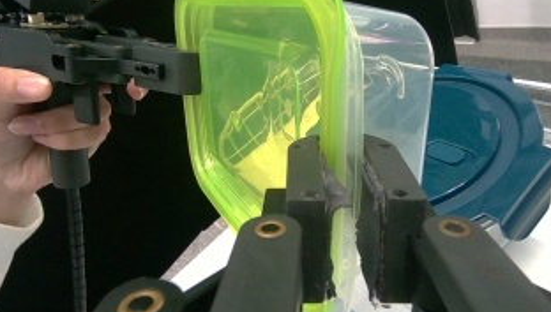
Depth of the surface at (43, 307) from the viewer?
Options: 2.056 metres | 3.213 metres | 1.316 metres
1.316 metres
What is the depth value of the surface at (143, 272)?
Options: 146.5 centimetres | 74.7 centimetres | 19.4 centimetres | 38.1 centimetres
146.5 centimetres
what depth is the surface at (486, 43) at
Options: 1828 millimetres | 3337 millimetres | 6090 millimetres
1828 millimetres
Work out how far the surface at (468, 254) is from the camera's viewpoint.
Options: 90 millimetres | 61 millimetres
61 millimetres
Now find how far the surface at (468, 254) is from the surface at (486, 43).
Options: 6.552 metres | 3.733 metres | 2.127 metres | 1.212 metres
2.127 metres
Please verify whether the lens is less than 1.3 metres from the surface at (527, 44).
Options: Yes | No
No
